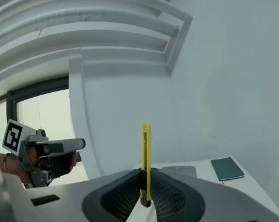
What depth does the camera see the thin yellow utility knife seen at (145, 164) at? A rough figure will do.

Approximately 4 inches

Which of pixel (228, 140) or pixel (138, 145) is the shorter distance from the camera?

Pixel (228, 140)

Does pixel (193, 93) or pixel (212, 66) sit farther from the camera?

Pixel (193, 93)

